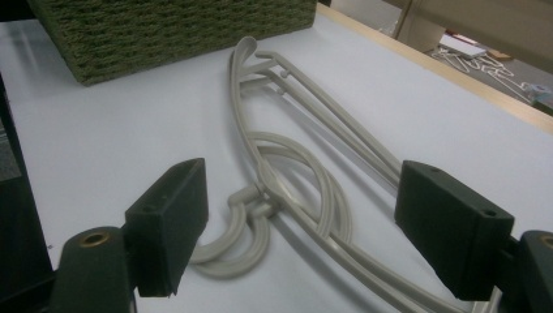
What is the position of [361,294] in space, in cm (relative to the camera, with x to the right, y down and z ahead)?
(6.0, 9.7, 19.9)

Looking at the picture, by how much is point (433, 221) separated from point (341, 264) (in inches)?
5.37

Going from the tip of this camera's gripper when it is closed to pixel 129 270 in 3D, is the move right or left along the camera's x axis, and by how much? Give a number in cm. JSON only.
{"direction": "left", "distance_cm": 4.0}

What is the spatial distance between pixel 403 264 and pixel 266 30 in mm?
385

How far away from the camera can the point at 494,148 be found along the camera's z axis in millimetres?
320

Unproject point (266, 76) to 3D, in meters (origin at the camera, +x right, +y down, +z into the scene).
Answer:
(-0.012, -0.103, 0.365)

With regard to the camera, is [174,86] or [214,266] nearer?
[214,266]

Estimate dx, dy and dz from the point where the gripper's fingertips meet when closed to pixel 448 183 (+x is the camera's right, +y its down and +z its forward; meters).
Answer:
(0.041, 0.001, -0.031)

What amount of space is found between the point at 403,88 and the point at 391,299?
0.295 metres

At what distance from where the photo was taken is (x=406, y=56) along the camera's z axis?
0.491 metres

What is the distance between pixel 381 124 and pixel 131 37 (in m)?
0.309

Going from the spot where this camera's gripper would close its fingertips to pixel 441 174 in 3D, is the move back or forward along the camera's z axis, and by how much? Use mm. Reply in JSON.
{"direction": "back", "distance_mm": 26}

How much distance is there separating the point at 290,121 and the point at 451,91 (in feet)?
0.818

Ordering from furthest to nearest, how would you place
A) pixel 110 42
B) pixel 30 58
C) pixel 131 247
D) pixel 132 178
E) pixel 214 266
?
pixel 30 58 → pixel 110 42 → pixel 132 178 → pixel 214 266 → pixel 131 247

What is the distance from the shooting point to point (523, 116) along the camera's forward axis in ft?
1.306

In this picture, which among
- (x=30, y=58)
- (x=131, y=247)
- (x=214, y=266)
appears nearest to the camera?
(x=131, y=247)

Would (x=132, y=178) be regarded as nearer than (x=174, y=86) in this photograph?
Yes

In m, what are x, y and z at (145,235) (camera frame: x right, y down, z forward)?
(-0.031, 0.019, 0.067)

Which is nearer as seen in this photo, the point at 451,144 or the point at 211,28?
the point at 451,144

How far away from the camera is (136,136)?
0.282 m

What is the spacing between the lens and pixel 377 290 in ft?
0.640

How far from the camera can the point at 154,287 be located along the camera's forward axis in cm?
7.0

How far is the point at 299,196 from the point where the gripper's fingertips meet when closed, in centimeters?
14.2

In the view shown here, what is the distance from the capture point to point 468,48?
215.6cm

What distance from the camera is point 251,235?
222 mm

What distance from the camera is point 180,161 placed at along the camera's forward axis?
26.6 cm

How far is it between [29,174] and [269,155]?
208 millimetres
